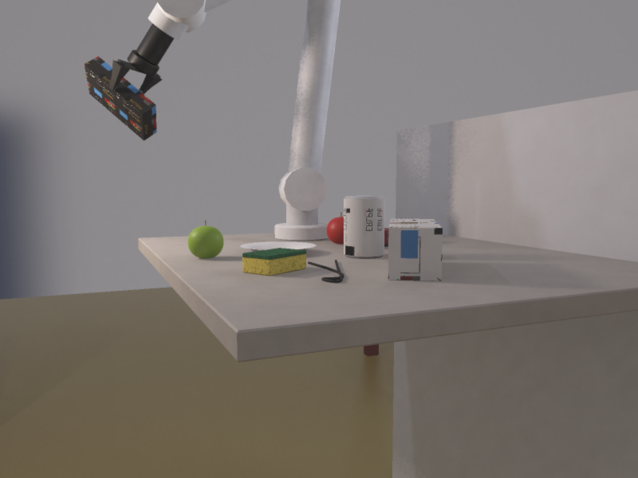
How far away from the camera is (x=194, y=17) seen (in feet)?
3.777

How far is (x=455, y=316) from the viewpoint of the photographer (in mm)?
596

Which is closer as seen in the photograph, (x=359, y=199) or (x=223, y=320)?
(x=223, y=320)

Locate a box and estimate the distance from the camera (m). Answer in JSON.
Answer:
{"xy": [121, 99], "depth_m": 1.194}

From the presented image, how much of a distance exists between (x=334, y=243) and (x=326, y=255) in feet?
0.682

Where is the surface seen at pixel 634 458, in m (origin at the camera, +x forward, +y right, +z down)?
(0.959, 0.545, 0.380)

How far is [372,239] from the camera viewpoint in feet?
3.198

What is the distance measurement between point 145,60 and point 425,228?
77.3 cm

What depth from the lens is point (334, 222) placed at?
1.195 meters

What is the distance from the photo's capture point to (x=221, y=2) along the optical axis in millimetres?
1193

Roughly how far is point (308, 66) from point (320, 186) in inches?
10.82

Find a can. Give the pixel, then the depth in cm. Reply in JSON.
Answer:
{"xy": [364, 227], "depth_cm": 97.1}

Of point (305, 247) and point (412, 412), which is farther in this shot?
point (412, 412)

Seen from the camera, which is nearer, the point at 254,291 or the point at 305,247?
the point at 254,291

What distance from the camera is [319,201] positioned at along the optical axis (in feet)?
4.205

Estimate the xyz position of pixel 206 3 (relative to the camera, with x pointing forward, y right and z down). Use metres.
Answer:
(1.168, -0.238, -0.497)

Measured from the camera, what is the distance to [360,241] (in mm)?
975

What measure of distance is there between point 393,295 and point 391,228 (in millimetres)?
126

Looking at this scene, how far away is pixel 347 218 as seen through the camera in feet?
3.237
